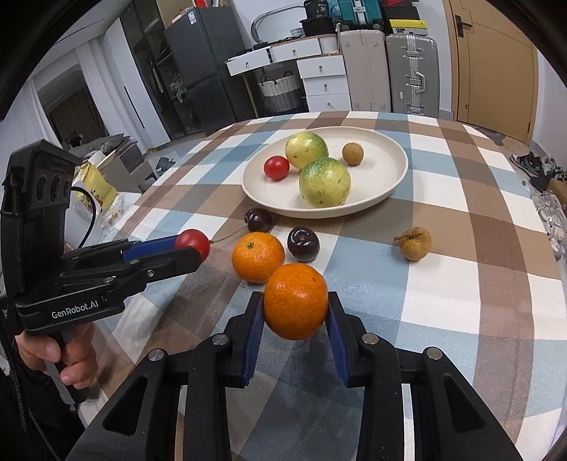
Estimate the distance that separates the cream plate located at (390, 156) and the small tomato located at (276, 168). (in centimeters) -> It comes to 14.3 centimeters.
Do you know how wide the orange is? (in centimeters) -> Something like 3.3 centimeters.
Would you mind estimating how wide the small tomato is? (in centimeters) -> About 3.2 centimeters.
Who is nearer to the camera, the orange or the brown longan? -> That would be the orange.
